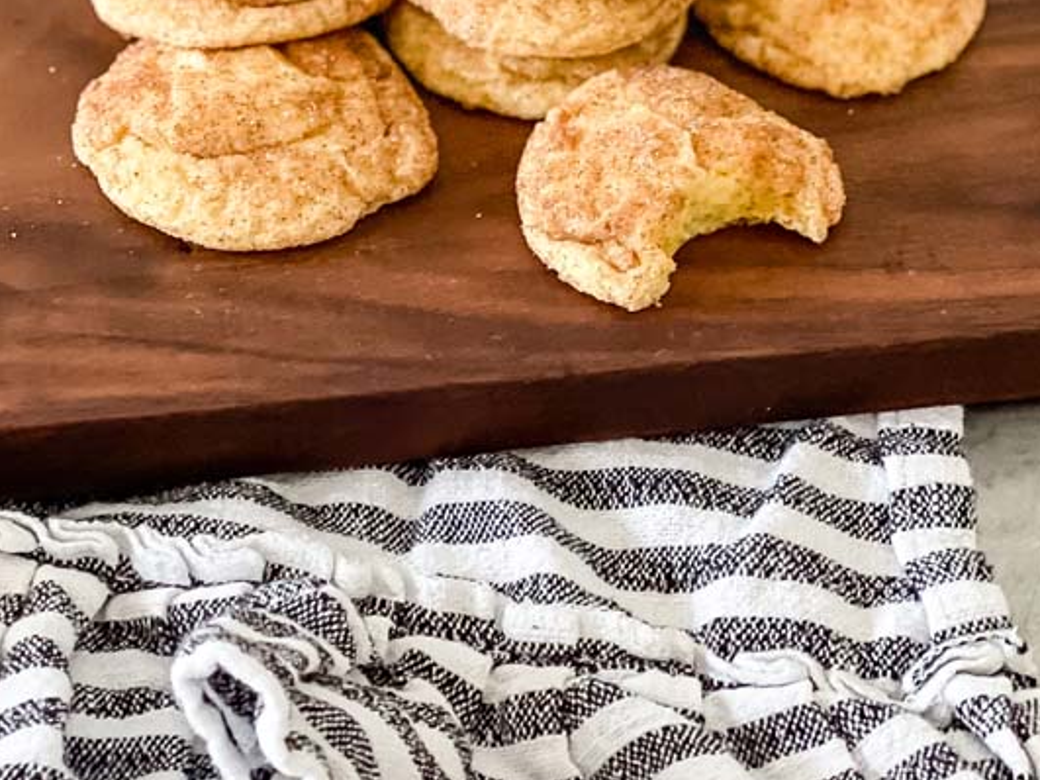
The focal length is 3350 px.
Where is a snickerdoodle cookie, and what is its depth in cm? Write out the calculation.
Location: (253, 140)
Endpoints: (73, 140), (433, 136)
Span in pixels = √((433 − 73)² + (140 − 136)²) = 360 px
Actual span ≈ 8.3 cm
Distance from the camera = focal length × actual span ÷ span in pixels = 3350 × 8.3 ÷ 360 = 77.2 cm
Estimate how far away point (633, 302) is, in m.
0.752
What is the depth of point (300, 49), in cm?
78.8
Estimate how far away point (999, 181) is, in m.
0.785
